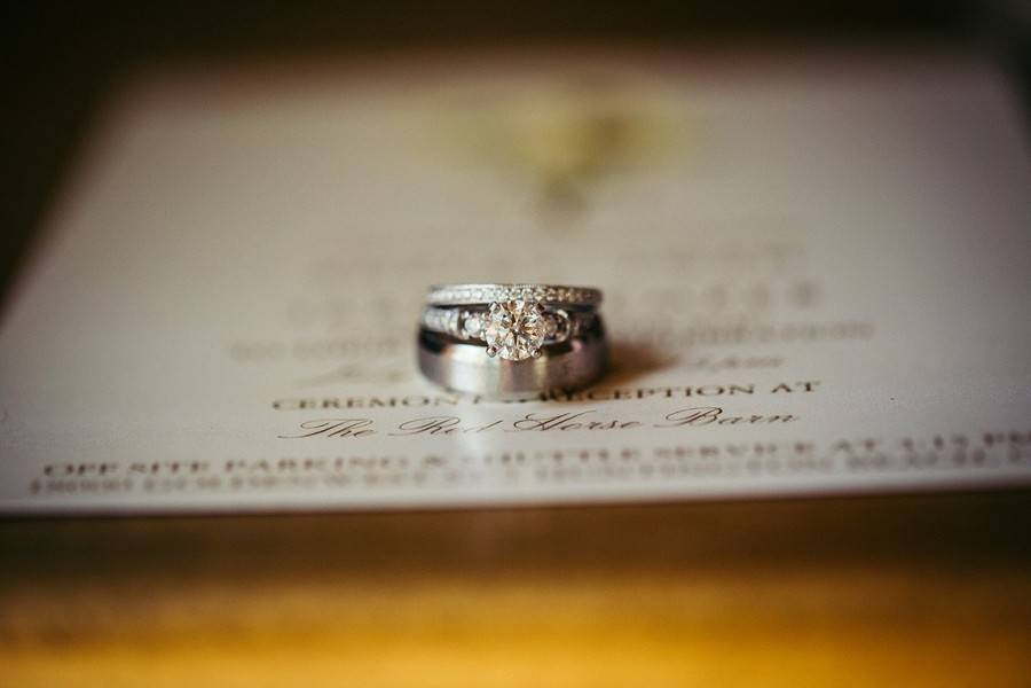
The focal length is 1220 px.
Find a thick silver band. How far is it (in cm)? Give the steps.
Position in the image: (512, 374)
Opposite edges: (420, 367), (604, 362)
Apparent size = √((604 − 420)² + (367 − 362)²) = 184 px
Actual size ≈ 2.1 cm
Depth = focal length × actual size / apparent size = 1220 × 2.1 / 184 = 13.9 cm
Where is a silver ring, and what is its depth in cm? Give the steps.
Position in the image: (511, 337)
Opposite edges: (419, 337), (603, 337)
Apparent size = 603 − 419 = 184 px
Actual size ≈ 2.1 cm
Depth = focal length × actual size / apparent size = 1220 × 2.1 / 184 = 13.9 cm
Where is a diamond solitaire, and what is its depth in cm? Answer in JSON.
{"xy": [514, 329], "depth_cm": 13.9}
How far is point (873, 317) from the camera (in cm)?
15.7
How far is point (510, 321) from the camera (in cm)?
13.9
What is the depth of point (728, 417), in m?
0.136
